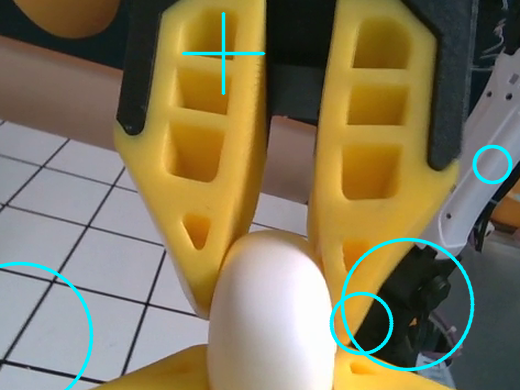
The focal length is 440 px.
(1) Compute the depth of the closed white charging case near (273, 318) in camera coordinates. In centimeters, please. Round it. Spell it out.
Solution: Six centimetres.
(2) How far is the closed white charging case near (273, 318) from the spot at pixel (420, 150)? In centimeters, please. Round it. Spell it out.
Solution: Four centimetres.
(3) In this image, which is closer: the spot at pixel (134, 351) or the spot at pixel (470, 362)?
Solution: The spot at pixel (134, 351).
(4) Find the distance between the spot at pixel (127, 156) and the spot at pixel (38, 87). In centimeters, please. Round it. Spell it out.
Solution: Seventy-three centimetres.
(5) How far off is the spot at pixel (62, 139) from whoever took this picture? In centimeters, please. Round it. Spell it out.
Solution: Sixty-eight centimetres.
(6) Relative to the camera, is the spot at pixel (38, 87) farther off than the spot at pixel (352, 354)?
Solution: Yes.
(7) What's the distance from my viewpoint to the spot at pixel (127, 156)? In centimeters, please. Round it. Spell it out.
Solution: Eight centimetres.
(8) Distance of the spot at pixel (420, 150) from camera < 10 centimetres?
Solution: Yes.
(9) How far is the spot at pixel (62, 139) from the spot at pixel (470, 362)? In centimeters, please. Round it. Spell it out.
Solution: Sixty-six centimetres.
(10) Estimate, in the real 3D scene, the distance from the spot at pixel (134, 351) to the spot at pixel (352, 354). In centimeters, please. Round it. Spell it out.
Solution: Thirty-eight centimetres.
